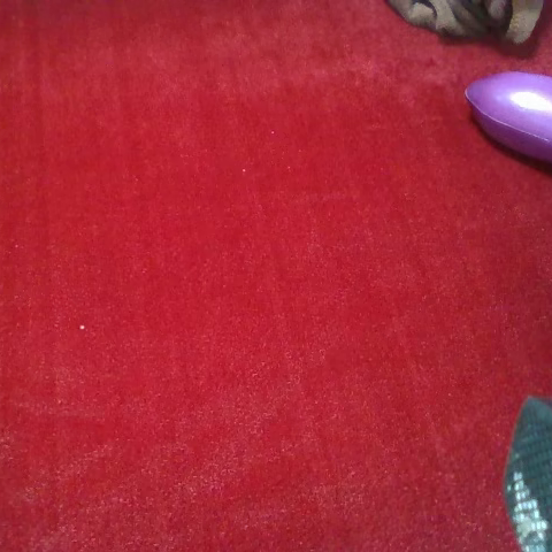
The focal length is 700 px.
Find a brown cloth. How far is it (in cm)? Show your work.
Position in the image: (512, 20)
Edge pixels: (408, 21), (536, 21)
Size in the image = 536 - 408 = 128 px
Actual size ≈ 8.6 cm
Depth = focal length × actual size / size in the image = 700 × 8.6 / 128 = 47.0 cm
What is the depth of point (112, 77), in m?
0.488
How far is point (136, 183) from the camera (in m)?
0.429
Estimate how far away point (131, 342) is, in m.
0.364
